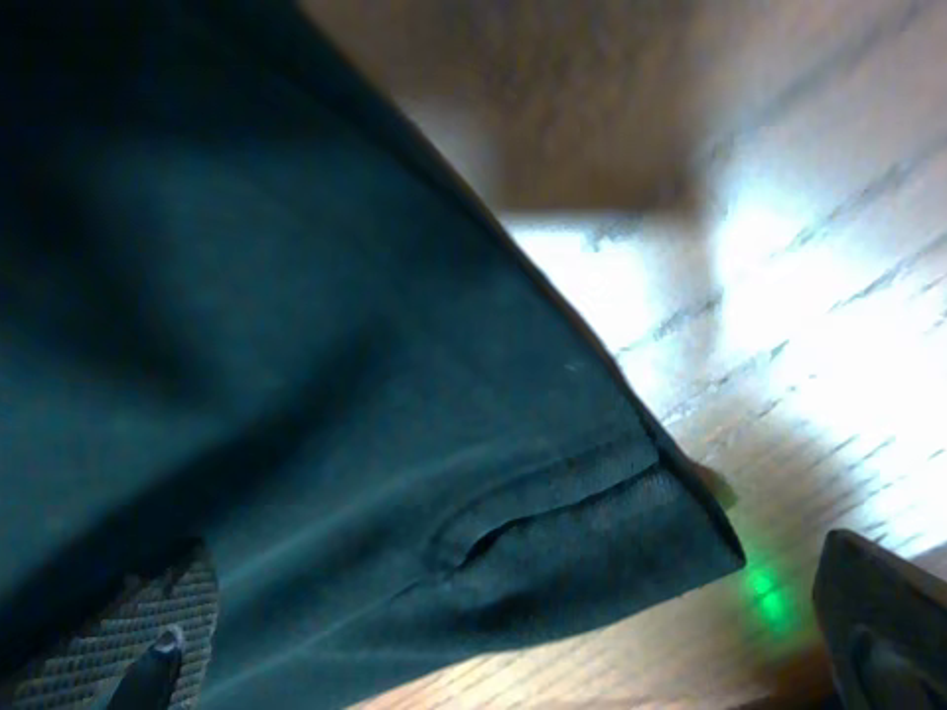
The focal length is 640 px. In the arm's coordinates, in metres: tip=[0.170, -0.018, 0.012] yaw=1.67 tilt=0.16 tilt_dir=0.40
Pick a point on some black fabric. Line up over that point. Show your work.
Black fabric: pixel (237, 348)
Where the gripper would land: (504, 463)
Gap right in the picture ≈ -0.043 m
Gap up in the picture ≈ 0.025 m
Picture right, in the arm's axes = (cos(yaw), sin(yaw)) = (cos(1.67), sin(1.67)) = (-0.099, 0.995)
Picture up, in the arm's axes = (-sin(yaw), cos(yaw)) = (-0.995, -0.099)
Move = gap right * picture right + gap up * picture up = -0.043 * (-0.099, 0.995) + 0.025 * (-0.995, -0.099) = (-0.021, -0.045) m
New position = tip + move = (0.170, -0.018) + (-0.021, -0.045) = (0.149, -0.063) m
Distance to move = sqrt((-0.021)^2 + (-0.045)^2) = 0.050 m
Lined up to begin with (within 0.02 m)? 0.050 >= 0.02, so no
